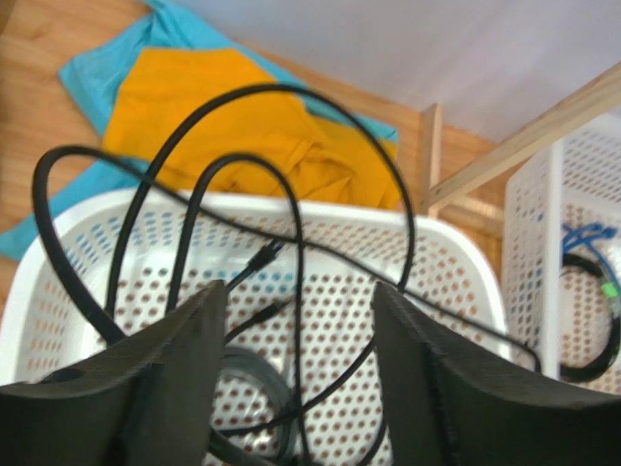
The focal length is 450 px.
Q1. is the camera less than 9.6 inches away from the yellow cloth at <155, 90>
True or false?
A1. false

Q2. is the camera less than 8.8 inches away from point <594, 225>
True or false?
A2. false

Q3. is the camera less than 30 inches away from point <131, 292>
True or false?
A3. true

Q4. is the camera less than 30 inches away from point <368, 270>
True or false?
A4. true

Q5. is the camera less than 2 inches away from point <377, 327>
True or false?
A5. false

